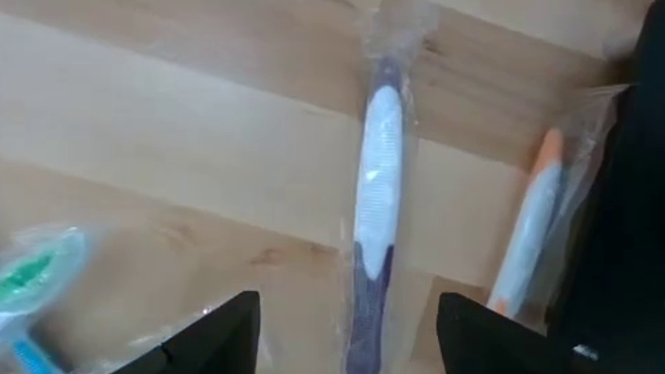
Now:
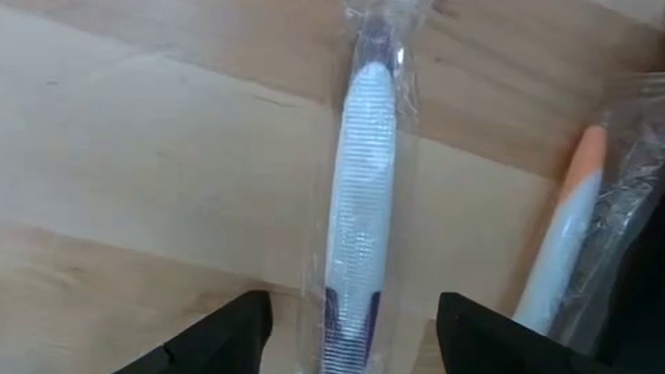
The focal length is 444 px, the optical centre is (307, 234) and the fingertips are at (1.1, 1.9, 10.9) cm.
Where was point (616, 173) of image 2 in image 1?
[570, 162]
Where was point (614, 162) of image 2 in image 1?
[569, 154]
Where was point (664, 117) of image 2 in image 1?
[593, 119]
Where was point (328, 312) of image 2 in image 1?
[356, 264]
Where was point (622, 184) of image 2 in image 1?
[572, 170]
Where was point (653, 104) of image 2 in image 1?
[587, 109]
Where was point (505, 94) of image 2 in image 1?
[482, 106]
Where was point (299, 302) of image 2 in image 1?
[335, 258]
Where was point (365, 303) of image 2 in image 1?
[383, 256]
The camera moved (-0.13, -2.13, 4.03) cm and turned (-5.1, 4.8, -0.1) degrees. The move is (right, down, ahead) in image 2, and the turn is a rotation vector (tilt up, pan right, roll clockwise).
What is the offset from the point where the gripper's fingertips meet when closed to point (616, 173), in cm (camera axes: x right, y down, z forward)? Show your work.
In image 1: (570, 162)
Lens distortion: small
With the camera's turn undone = (570, 162) rotated by (5.1, -4.8, 0.1) degrees = (526, 125)
Parallax in x = 526 − 616 = -90 px
Pixels from centre = 526 − 307 = 219 px
Depth = (focal length × move right − pixels from centre × move ahead) ÷ parallax = (444 × (-0.13) − 219 × 4.03) ÷ (-90) = (-57.72 − 882.57) ÷ (-90) = -940.29 ÷ (-90) = 10.4 cm
Right of the camera = (x − centre x) × depth ÷ focal length = (616 − 307) × 10.4 ÷ 444 = 7.2 cm
Down from the camera = (y − centre y) × depth ÷ focal length = (173 − 234) × 10.4 ÷ 444 = -1.4 cm
Offset = (right, down, depth) − fingertips = (7.2, -1.4, 10.4) − (1.1, 1.9, 10.9) = (6.1, -3.3, -0.5) cm
Between the fingers? no
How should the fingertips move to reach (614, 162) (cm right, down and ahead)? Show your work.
In image 1: (569, 154)
Lens distortion: small
With the camera's turn undone = (569, 154) rotated by (5.1, -4.8, 0.1) degrees = (526, 117)
Parallax in x = 526 − 614 = -88 px
Pixels from centre = 526 − 307 = 219 px
Depth = (focal length × move right − pixels from centre × move ahead) ÷ parallax = (444 × (-0.13) − 219 × 4.03) ÷ (-88) = (-57.72 − 882.57) ÷ (-88) = -940.29 ÷ (-88) = 10.7 cm
Right of the camera = (x − centre x) × depth ÷ focal length = (614 − 307) × 10.7 ÷ 444 = 7.4 cm
Down from the camera = (y − centre y) × depth ÷ focal length = (162 − 234) × 10.7 ÷ 444 = -1.7 cm
Offset = (right, down, depth) − fingertips = (7.4, -1.7, 10.7) − (1.1, 1.9, 10.9) = (6.3, -3.6, -0.2) cm
Between the fingers? no
